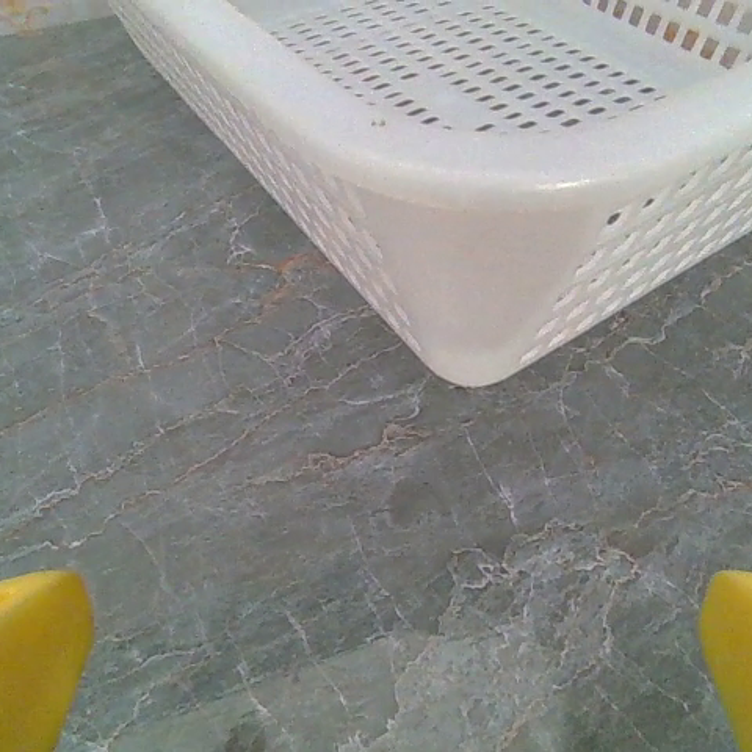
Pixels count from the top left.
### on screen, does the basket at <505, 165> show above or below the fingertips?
In the photo, the basket at <505, 165> is above the fingertips.

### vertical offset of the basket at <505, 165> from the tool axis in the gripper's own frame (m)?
Shift 0.062 m up.

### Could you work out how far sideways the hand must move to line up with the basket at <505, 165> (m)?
From here, 0.014 m to the right.

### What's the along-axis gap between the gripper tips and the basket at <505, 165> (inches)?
Roughly 0.6 in ahead of the tips.

